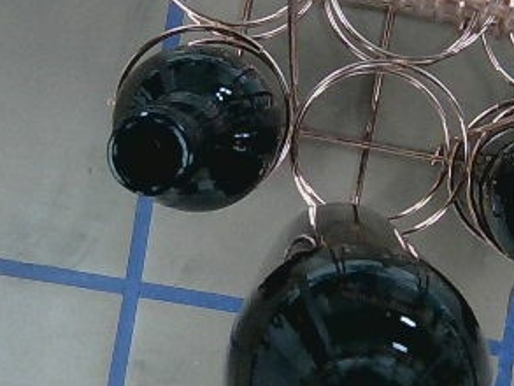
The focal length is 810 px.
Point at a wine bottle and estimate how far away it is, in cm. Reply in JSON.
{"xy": [199, 120], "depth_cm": 27.3}
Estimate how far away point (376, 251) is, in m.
0.228
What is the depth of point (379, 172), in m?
0.499
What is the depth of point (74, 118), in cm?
49.7
